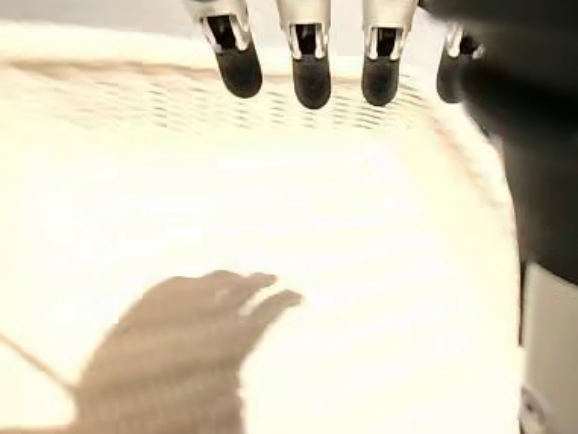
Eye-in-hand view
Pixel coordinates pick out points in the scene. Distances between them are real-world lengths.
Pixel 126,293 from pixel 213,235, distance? About 5.8 cm.
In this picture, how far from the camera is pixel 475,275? About 32.3 cm.
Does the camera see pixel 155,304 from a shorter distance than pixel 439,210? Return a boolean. True
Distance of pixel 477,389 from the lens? About 28.3 cm.
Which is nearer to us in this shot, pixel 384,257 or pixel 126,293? Pixel 126,293.
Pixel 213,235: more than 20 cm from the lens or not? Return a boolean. True
